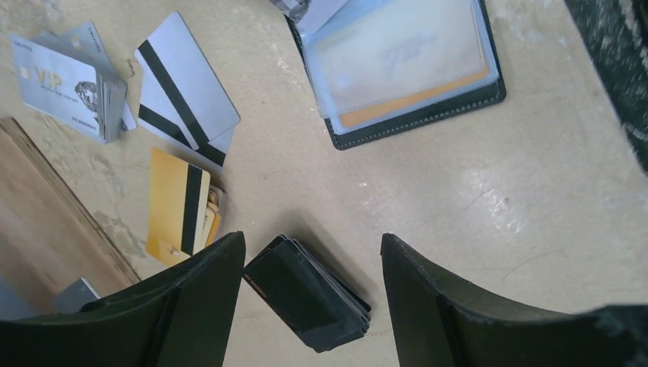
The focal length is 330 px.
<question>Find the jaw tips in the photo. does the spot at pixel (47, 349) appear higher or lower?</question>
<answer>Lower.</answer>
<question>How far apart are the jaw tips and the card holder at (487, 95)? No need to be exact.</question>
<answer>12 centimetres.</answer>
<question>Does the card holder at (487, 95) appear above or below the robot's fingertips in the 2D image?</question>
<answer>Above.</answer>
